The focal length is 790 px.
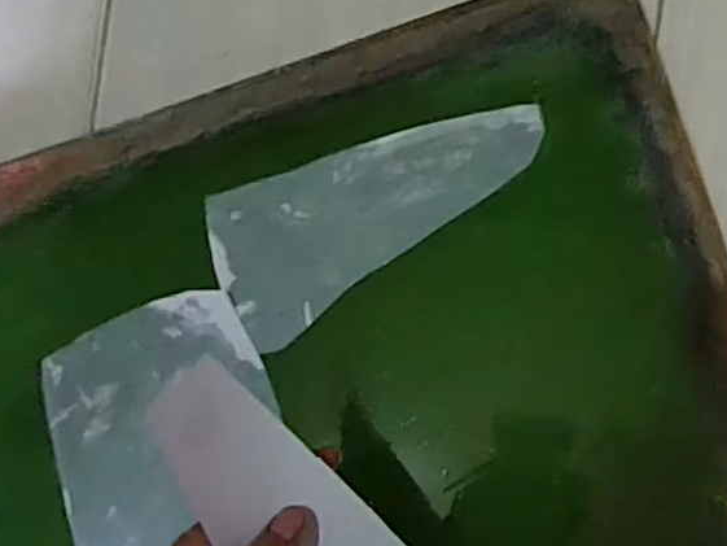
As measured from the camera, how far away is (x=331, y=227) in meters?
0.542

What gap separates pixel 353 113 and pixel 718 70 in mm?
258

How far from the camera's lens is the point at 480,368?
522 mm

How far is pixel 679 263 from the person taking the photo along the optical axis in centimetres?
49.0

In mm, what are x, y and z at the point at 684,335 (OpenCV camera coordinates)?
(206, 40, 485)

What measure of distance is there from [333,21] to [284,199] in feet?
0.502

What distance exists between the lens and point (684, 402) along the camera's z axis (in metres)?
0.480

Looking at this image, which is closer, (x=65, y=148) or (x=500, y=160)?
(x=500, y=160)

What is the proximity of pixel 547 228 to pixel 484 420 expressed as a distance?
0.440 ft

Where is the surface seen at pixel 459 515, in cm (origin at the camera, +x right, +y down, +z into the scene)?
(6.4, 16.1, 50.4)

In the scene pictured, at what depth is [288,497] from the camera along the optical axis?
0.402 meters

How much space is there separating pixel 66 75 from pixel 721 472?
1.791 feet

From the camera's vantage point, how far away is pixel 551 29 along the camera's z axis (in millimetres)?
534

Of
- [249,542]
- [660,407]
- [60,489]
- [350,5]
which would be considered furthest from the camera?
[350,5]

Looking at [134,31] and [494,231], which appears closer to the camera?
[494,231]

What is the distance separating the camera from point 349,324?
0.532 m

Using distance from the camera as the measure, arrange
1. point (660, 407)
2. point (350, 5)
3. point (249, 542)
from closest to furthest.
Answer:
1. point (249, 542)
2. point (660, 407)
3. point (350, 5)

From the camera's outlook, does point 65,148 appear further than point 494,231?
Yes

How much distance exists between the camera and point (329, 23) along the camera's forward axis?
24.31 inches

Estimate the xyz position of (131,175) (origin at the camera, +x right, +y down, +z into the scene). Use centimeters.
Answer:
(-15.4, -6.2, 57.7)

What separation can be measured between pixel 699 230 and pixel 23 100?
0.495 meters

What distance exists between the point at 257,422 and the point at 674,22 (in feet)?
1.336

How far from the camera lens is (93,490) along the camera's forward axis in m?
0.536
